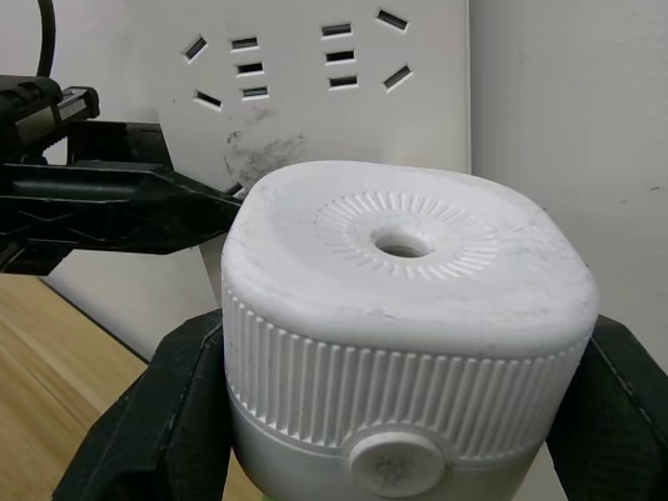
Judge whether the surface at x=479, y=490 lies more than 10 centimeters away from the camera. Yes or no? No
Distance from camera: which is greater, the surface at x=68, y=406 or the surface at x=606, y=71? surface at x=68, y=406
How much more distant than the surface at x=424, y=287 is the surface at x=527, y=53, in centimeters? Digits only. 8
distance camera the surface at x=192, y=154
(Unit: centimeters) Digits only. 15
Range to the surface at x=614, y=88, in centimeters? Digits only. 14
